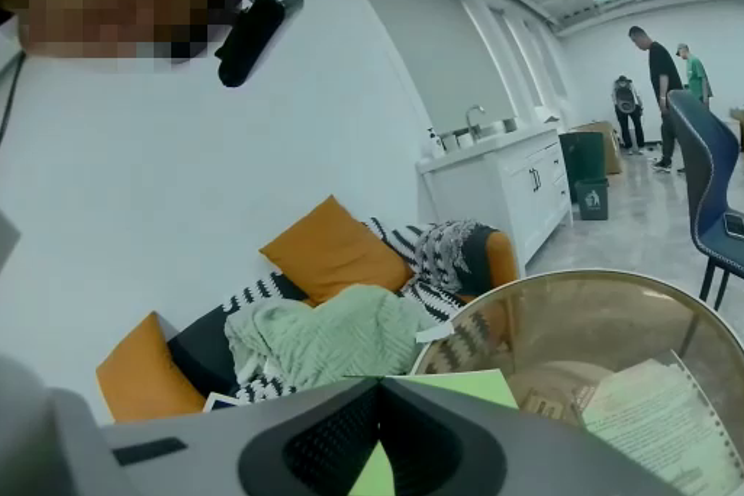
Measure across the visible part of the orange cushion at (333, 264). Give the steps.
Real size ≈ 35.9 cm
Edges: (307, 293), (367, 229)
Size in pixels = √((367 - 307)² + (293 - 229)²) = 88 px
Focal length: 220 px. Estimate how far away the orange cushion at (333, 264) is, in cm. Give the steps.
Distance from the camera = focal length × real size / size in pixels = 220 × 35.9 / 88 = 89.8 cm
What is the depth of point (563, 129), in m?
2.235
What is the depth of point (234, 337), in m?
0.681
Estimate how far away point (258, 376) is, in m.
0.685
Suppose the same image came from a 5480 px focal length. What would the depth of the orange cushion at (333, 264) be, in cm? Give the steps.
Distance from the camera = focal length × real size / size in pixels = 5480 × 35.9 / 88 = 2235.6 cm
